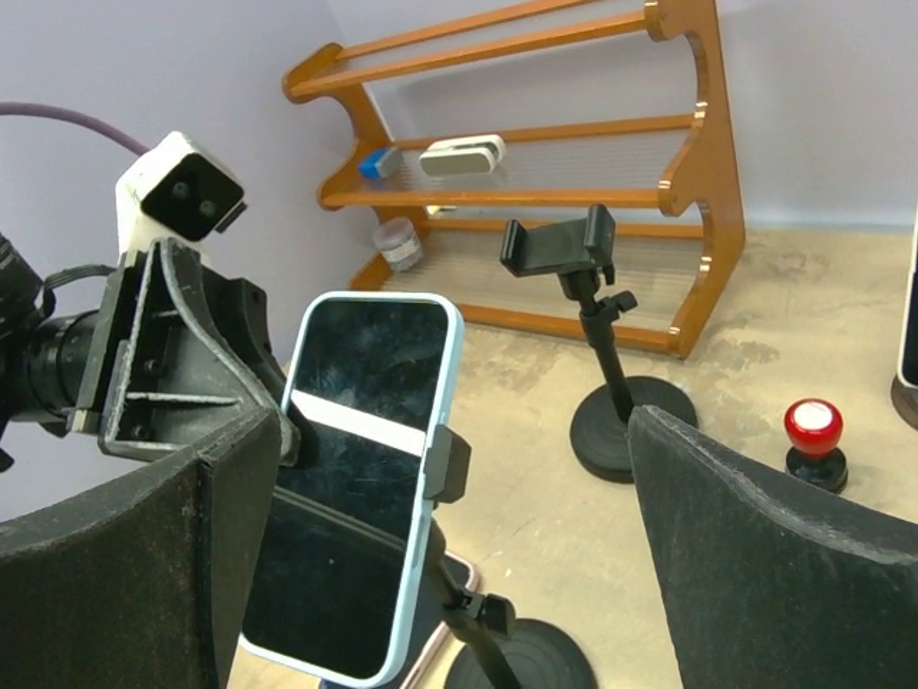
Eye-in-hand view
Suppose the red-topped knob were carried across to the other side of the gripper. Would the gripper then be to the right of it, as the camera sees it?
yes

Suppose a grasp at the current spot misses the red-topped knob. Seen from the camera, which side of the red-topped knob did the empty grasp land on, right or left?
left

